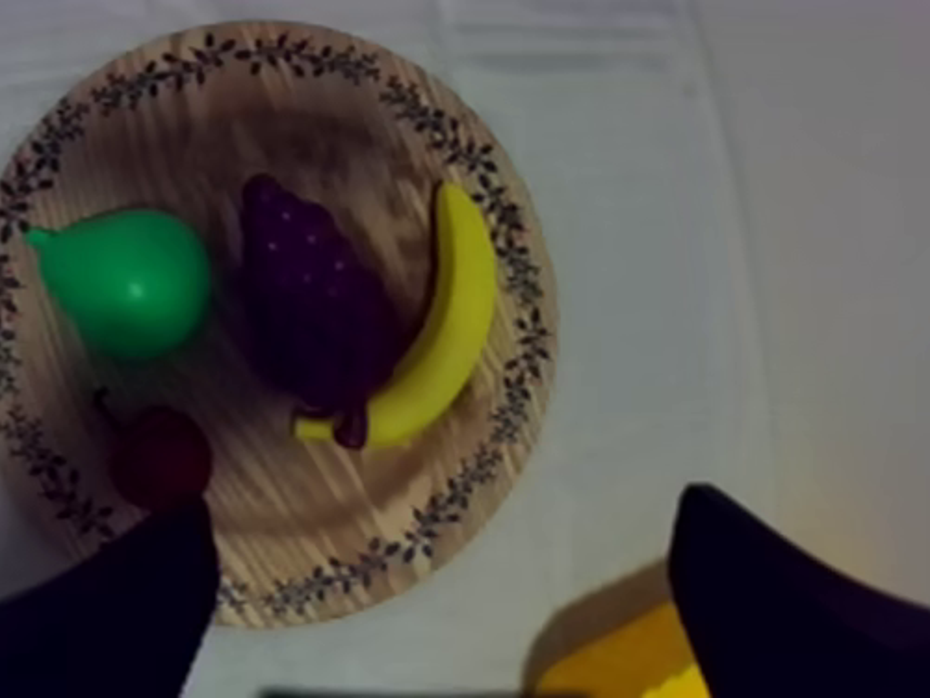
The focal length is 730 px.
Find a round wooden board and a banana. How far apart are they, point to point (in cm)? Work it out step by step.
Round wooden board: pixel (242, 97), depth ≈ 33.4 cm
Banana: pixel (411, 401), depth ≈ 34.1 cm
Offset across the image ≈ 17.4 cm
Depth offset = 34.1 - 33.4 = 0.7 cm
Total distance = sqrt(offset across the image^2 + depth offset^2) = sqrt(17.4^2 + 0.7^2) = 17.4 cm
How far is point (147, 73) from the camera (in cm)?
31.0
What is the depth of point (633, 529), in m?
0.442
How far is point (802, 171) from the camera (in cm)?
44.4
